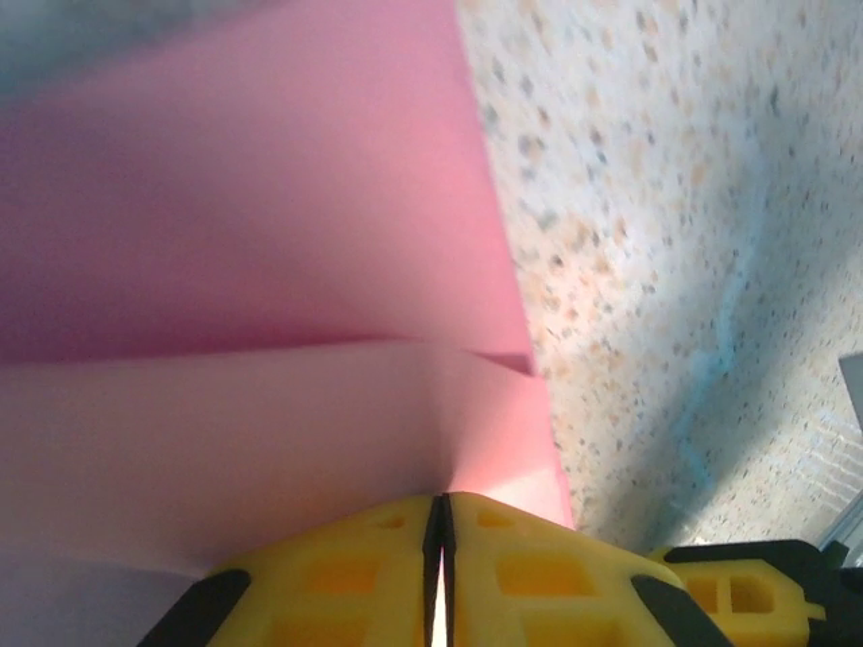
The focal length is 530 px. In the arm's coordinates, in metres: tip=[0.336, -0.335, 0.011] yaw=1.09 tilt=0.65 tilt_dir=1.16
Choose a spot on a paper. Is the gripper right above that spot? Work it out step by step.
Paper: pixel (264, 340)
Where the gripper would land: (433, 510)
Gap right in the image: about -0.024 m
Gap up in the image: about 0.043 m
Image right, in the arm's axes = (cos(yaw), sin(yaw)) = (cos(1.09), sin(1.09)) = (0.462, 0.887)
Image up, in the arm's axes = (-sin(yaw), cos(yaw)) = (-0.887, 0.462)
Move = gap right * image right + gap up * image up = -0.024 * (0.462, 0.887) + 0.043 * (-0.887, 0.462) = (-0.049, -0.001) m
Target = tip + move = (0.336, -0.335) + (-0.049, -0.001) = (0.287, -0.336) m
Length of the move = sqrt((-0.049)^2 + (-0.001)^2) = 0.049 m
Lined up (within 0.02 m)? 0.049 >= 0.02, so no
